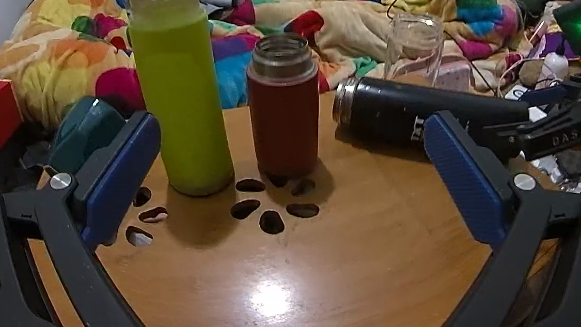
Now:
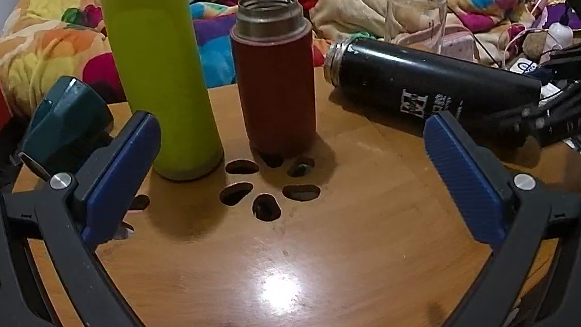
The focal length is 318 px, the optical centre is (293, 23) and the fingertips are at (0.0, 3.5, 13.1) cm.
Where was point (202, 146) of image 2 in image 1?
[215, 166]
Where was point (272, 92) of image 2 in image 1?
[281, 124]
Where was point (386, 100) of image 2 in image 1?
[382, 130]
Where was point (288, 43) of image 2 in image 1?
[298, 84]
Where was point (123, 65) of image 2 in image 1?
[151, 97]
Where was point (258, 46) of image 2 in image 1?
[272, 85]
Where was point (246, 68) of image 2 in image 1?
[259, 103]
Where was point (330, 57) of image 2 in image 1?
[337, 97]
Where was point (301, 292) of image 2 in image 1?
[299, 294]
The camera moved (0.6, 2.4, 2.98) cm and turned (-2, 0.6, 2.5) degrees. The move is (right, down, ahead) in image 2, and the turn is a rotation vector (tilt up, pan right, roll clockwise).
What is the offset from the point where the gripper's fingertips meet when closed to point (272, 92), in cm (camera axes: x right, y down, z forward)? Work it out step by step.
Same point in image 1: (281, 124)
Lens distortion: too large to triangulate
Depth by eye ~ 22.3 cm
Right of the camera = (x - centre x) * depth / focal length = (272 - 293) * 22.3 / 318 = -1.5 cm
Down from the camera = (y - centre y) * depth / focal length = (92 - 23) * 22.3 / 318 = 4.8 cm
From the fingertips = (right, down, depth) - fingertips = (-1.5, 4.8, 22.3) - (0.0, 3.5, 13.1) = (-1.5, 1.3, 9.2) cm
Is that point where the fingertips would close? no
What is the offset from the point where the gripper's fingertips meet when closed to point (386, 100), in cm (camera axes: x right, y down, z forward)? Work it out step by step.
Same point in image 1: (382, 130)
Lens distortion: too large to triangulate
Depth by eye ~ 27.6 cm
Right of the camera ~ 8.5 cm
Down from the camera ~ 7.0 cm
From the fingertips = (right, down, depth) - fingertips = (8.5, 7.0, 27.6) - (0.0, 3.5, 13.1) = (8.5, 3.5, 14.5) cm
Is that point where the fingertips would close? no
